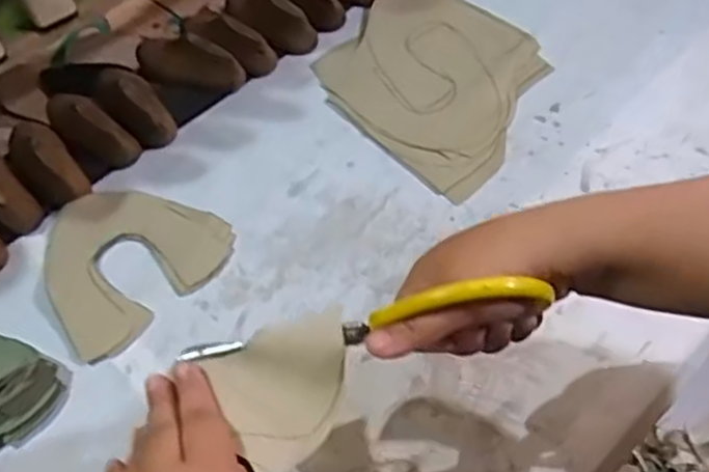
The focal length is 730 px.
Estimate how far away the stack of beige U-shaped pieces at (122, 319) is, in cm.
71.6
